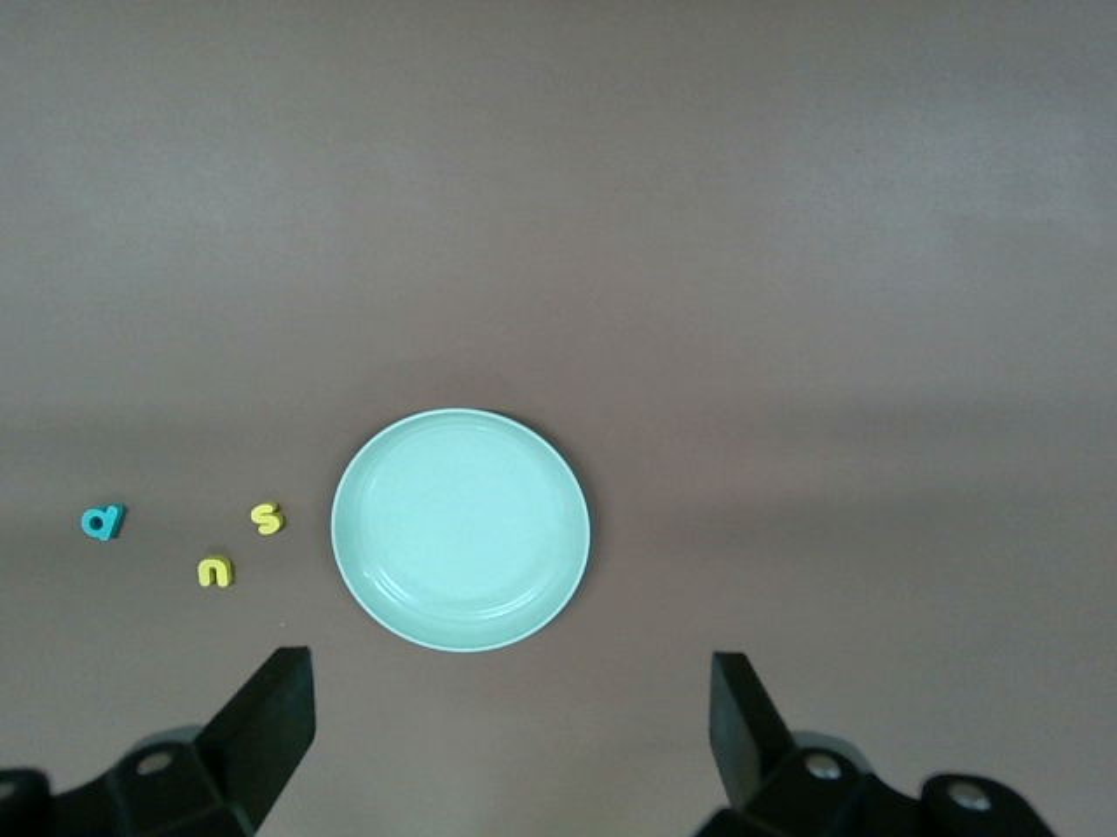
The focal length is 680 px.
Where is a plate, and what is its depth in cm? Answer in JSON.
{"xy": [459, 527], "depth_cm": 53.8}
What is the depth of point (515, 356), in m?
0.513
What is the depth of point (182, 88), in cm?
47.3
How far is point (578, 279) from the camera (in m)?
0.501
